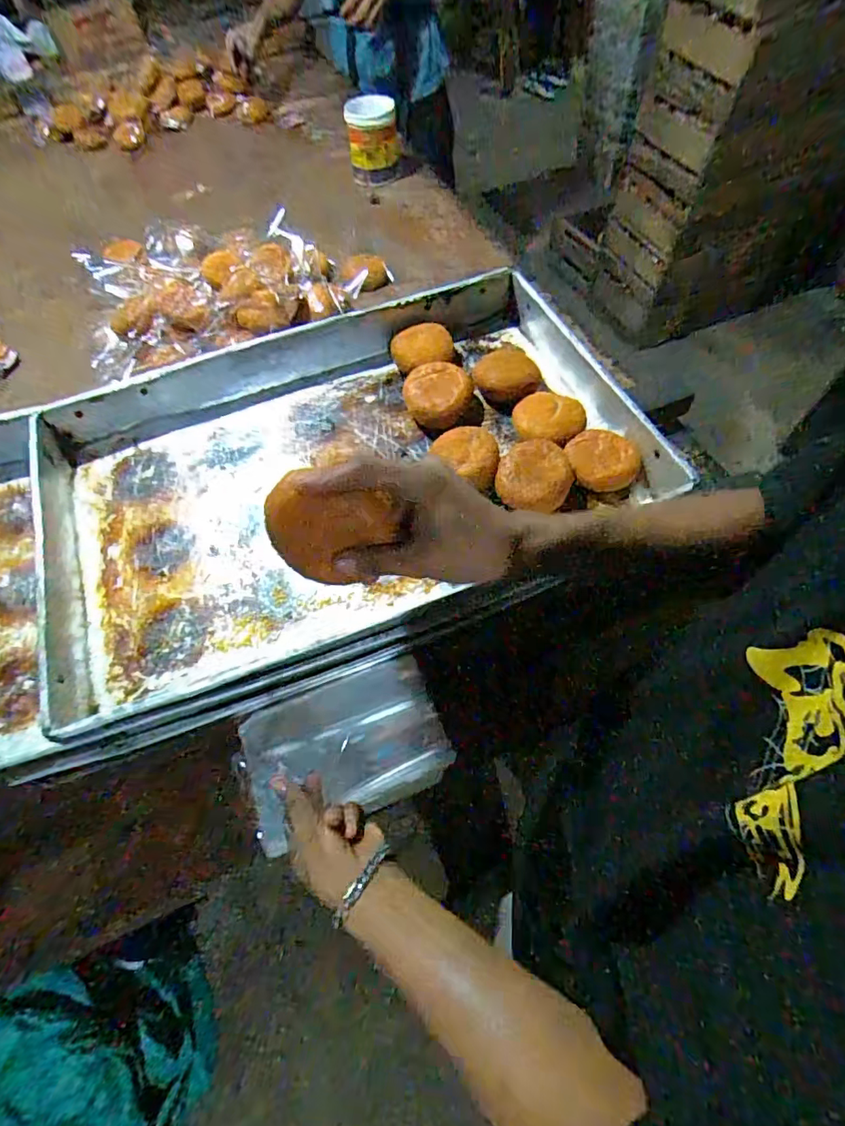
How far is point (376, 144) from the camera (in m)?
1.113
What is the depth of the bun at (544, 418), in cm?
61.0
